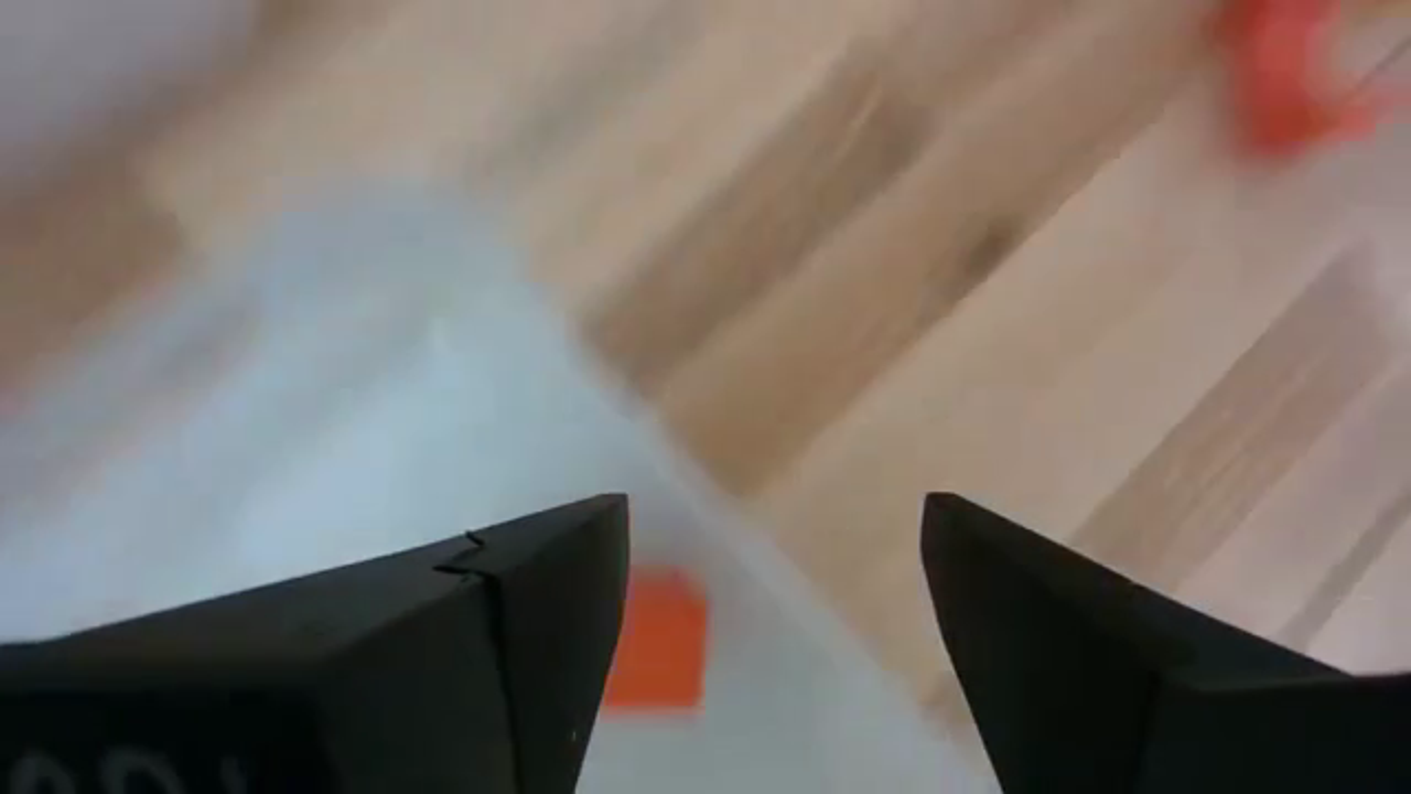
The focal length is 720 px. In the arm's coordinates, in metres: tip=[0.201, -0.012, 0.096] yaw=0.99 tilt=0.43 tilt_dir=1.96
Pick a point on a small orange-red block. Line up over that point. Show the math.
Small orange-red block: at (655, 642)
Where the gripper would land: (654, 466)
Gap right in the picture ≈ -0.003 m
Gap up in the picture ≈ -0.049 m
Picture right, in the arm's axes = (cos(yaw), sin(yaw)) = (cos(0.99), sin(0.99)) = (0.549, 0.836)
Picture up, in the arm's axes = (-sin(yaw), cos(yaw)) = (-0.836, 0.549)
Move = gap right × picture right + gap up × picture up = -0.003 × (0.549, 0.836) + (-0.049) × (-0.836, 0.549) = (0.039, -0.029) m
New position = tip + move = (0.201, -0.012) + (0.039, -0.029) = (0.240, -0.041) m
Length of the move = √(0.039² + (-0.029)²) = 0.049 m
Lined up already (within 0.02 m)? 0.049 ≥ 0.02, so no
